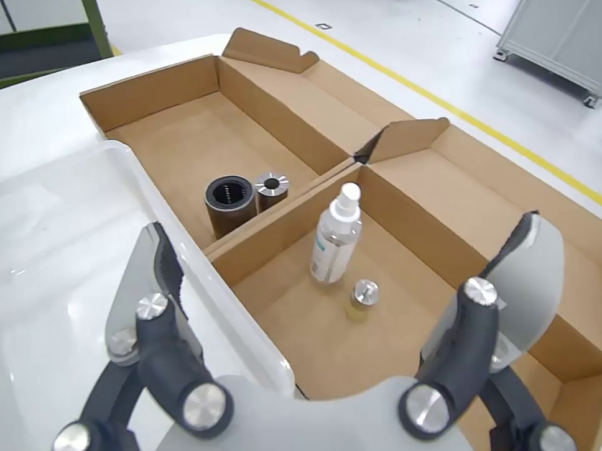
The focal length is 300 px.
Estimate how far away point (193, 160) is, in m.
0.422
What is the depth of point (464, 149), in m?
0.495
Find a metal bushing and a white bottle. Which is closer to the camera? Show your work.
Metal bushing: pixel (230, 202), depth ≈ 32.6 cm
White bottle: pixel (338, 235), depth ≈ 25.9 cm
Depths: 25.9 < 32.6
Answer: white bottle
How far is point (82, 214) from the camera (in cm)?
31.9
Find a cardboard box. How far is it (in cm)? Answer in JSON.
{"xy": [443, 200], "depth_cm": 36.1}
